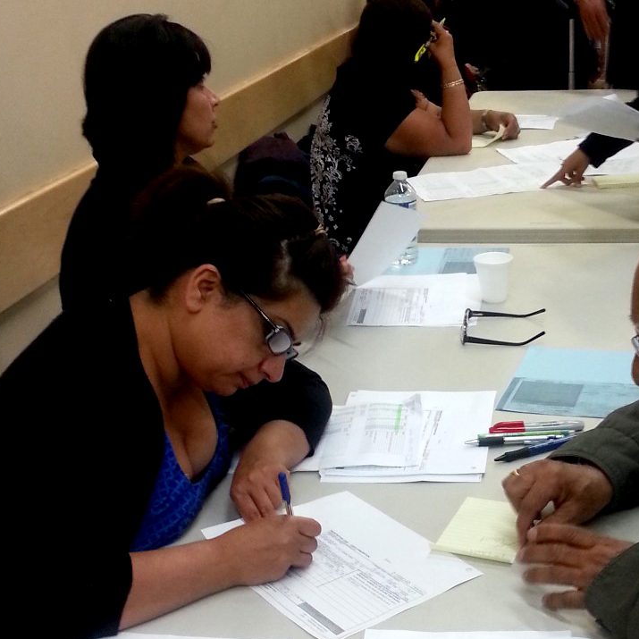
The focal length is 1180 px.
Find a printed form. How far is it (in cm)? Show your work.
Pixel: (357, 569)
Edge pixels: (206, 536), (482, 574)
Apparent size = sqrt((482 - 206)^2 + (574 - 536)^2) = 279 px
Physical size ≈ 32.0 cm
Depth = focal length * physical size / apparent size = 1180 * 32.0 / 279 = 135.3 cm
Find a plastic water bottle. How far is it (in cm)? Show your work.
Pixel: (408, 201)
Edge pixels: (398, 172), (411, 264)
Apparent size = sqrt((411 - 398)^2 + (264 - 172)^2) = 93 px
Physical size ≈ 19.2 cm
Depth = focal length * physical size / apparent size = 1180 * 19.2 / 93 = 243.6 cm
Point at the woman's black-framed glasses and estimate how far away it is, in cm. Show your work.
Pixel: (491, 340)
Edge pixels: (460, 330), (542, 331)
Apparent size = sqrt((542 - 460)^2 + (331 - 330)^2) = 82 px
Physical size ≈ 13.0 cm
Depth = focal length * physical size / apparent size = 1180 * 13.0 / 82 = 187.1 cm
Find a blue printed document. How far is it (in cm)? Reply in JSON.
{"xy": [572, 383], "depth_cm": 171.1}
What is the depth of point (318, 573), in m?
1.361
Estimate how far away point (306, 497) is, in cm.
150.2
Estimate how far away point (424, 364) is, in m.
1.811
